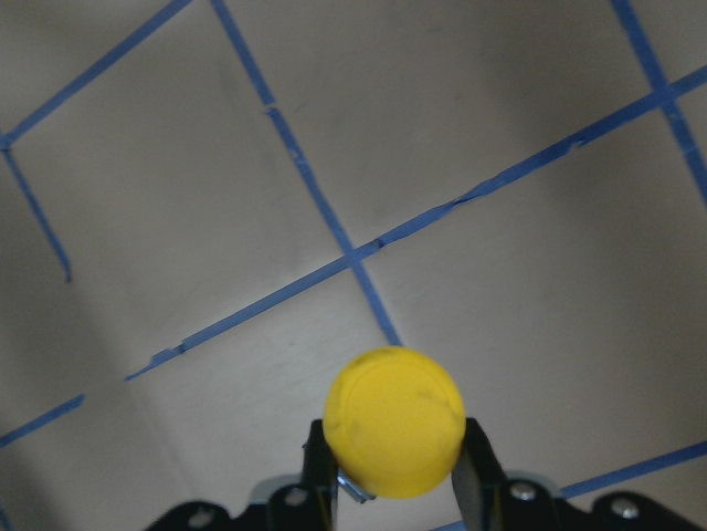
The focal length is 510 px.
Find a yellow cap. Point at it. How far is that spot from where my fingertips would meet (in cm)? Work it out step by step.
Where the fingertips would meet: pixel (393, 450), depth ≈ 16.0 cm
Yellow cap: pixel (393, 414), depth ≈ 14.5 cm
Ahead = object depth − fingertip depth = 14.5 − 16.0 = -1.5 cm
Right of the fingertips ≈ -0.1 cm
Down from the fingertips ≈ -1.6 cm
Distance = √(ahead² + right² + down²) = √((-1.5)² + (-0.1)² + (-1.6)²) = 2.2 cm
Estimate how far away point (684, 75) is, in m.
0.334
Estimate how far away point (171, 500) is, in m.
0.429
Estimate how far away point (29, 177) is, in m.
0.399
